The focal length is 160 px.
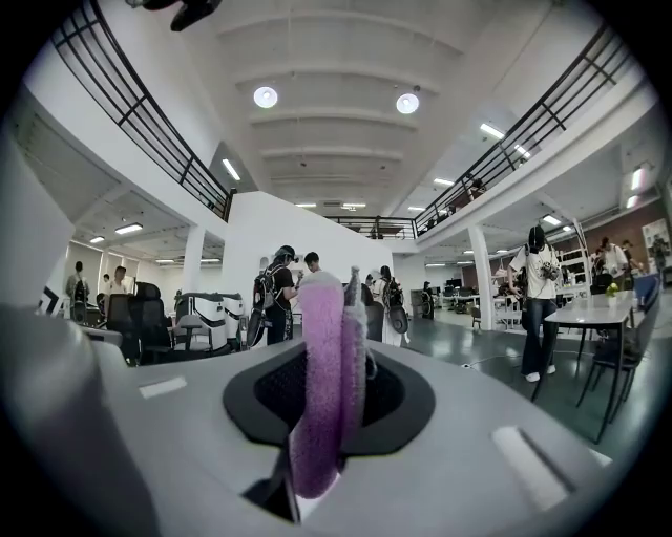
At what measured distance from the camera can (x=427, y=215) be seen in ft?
15.70

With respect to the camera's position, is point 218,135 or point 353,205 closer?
point 218,135

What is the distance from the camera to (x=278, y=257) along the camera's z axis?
190.7cm

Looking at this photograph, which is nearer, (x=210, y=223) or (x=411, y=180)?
(x=210, y=223)

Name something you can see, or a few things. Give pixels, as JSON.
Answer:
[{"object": "purple cloth", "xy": [323, 377]}]

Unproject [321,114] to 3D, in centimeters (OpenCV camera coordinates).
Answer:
(-39.1, -455.2, 382.3)

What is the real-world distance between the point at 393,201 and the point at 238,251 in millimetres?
6761

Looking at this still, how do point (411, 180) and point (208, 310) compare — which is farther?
point (411, 180)

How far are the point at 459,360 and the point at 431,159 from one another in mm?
5715

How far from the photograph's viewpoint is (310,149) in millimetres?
5131

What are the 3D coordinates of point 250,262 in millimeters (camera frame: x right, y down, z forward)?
(-1823, 1, 3211)

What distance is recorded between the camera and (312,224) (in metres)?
3.50

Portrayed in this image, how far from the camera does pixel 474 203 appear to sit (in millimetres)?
2669

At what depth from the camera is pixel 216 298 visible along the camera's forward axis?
6.857 ft

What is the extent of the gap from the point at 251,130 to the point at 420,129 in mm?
5693

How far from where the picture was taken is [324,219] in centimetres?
356.4

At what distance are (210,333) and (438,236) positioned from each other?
5.47 m

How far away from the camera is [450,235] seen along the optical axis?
3628 mm
